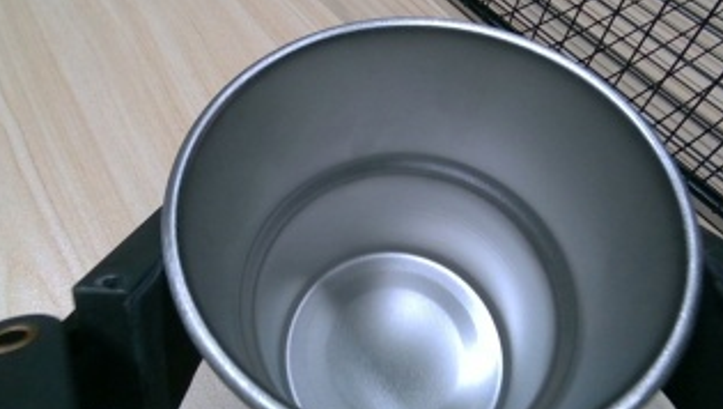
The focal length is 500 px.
further back: pixel x=705, y=394 or pixel x=402, y=83: Pixel x=402, y=83.
proximity winner pixel x=366, y=361 vs pixel x=639, y=345: Pixel x=639, y=345.
greater camera distance (pixel x=177, y=189, pixel x=547, y=315): Pixel x=547, y=315.
